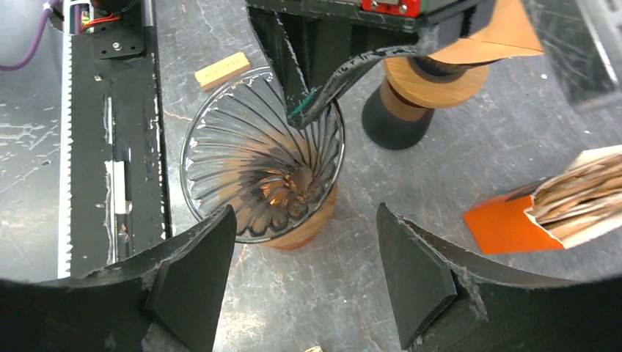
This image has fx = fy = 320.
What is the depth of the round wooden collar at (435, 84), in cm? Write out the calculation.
True span ≈ 8.4 cm
Edges: (387, 79), (479, 89)
Apparent span = sqrt((479 - 387)^2 + (89 - 79)^2) = 93 px
Depth = focal length * true span / apparent span = 320 * 8.4 / 93 = 28.9 cm
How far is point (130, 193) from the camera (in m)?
0.402
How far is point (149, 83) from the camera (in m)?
0.444
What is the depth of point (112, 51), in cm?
44.8
